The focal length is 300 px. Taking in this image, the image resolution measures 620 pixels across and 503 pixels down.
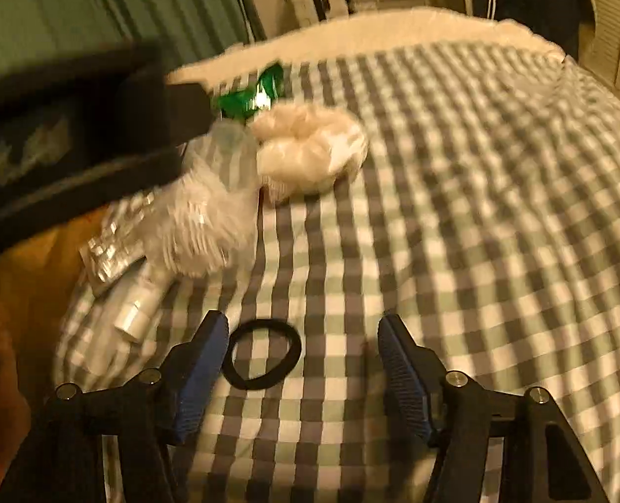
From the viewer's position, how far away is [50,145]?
0.127 ft

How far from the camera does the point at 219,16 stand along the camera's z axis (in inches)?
56.80

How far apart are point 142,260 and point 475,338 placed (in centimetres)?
20.2

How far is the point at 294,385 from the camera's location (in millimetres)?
128

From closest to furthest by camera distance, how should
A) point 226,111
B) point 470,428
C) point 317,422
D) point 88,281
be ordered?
point 470,428 → point 317,422 → point 88,281 → point 226,111

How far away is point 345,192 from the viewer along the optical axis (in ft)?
0.587

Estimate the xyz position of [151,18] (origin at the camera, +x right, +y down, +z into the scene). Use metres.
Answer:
(-1.046, -1.529, 1.359)

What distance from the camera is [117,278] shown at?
18.6 cm

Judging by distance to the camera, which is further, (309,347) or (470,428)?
(309,347)

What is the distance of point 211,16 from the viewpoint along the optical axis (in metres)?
1.437

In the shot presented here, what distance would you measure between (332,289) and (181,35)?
2165mm

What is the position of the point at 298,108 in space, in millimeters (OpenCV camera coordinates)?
(-7, -93, 182)

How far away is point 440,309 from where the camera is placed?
12.3cm

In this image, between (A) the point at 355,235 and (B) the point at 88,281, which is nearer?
(A) the point at 355,235

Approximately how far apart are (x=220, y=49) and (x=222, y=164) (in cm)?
203.8

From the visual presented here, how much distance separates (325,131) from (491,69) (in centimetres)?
18.2

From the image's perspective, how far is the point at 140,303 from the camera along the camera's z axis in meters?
0.165

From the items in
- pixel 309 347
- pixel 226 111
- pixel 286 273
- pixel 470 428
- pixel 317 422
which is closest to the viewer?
pixel 470 428

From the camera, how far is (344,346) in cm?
13.3

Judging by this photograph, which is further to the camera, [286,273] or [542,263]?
[286,273]

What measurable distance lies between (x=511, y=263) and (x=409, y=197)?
2.69 inches

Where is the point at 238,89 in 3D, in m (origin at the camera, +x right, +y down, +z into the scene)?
(-0.063, -0.144, 0.239)

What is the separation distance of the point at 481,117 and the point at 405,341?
0.573 ft
